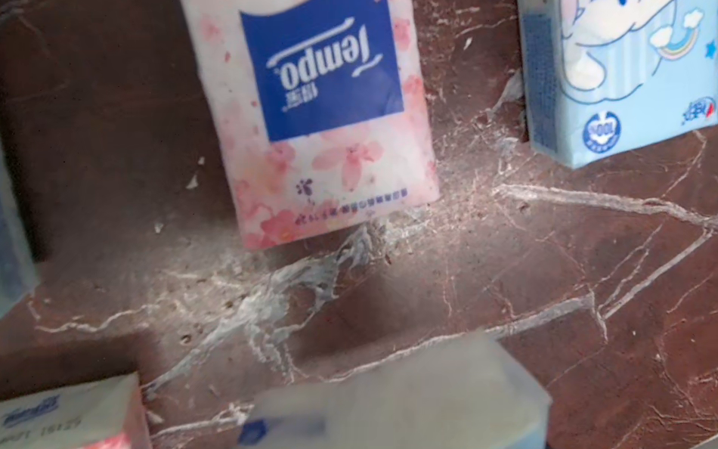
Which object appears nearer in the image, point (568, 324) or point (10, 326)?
point (10, 326)

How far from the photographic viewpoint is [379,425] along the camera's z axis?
81 millimetres

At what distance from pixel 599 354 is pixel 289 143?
15.0cm

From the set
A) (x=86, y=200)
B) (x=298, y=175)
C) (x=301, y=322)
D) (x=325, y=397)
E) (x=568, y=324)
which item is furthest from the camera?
(x=568, y=324)

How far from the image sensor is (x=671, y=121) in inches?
5.35

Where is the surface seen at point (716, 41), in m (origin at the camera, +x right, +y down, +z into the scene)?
(0.100, -0.048, 0.131)

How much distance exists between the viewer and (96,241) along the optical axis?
5.82 inches

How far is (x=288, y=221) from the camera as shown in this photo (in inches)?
4.91

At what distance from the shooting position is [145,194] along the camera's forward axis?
0.477 feet

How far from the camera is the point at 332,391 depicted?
8.8cm

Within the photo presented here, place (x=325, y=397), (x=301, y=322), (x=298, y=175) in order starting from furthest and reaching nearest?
(x=301, y=322) → (x=298, y=175) → (x=325, y=397)

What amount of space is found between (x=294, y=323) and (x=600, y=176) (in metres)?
0.113

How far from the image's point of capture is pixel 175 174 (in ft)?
0.475

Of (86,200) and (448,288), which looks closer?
(86,200)

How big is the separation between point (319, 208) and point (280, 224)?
0.010 metres

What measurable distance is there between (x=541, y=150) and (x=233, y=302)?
0.104 m

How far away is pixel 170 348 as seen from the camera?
0.534 feet

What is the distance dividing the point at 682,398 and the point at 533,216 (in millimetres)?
114

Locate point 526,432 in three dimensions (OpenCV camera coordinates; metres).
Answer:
(0.025, 0.028, 0.075)

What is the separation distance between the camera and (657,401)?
8.32 inches

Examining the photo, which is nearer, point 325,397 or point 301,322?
point 325,397

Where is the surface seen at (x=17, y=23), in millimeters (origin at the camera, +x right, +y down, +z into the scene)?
(-83, -46, 126)

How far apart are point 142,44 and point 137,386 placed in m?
0.093
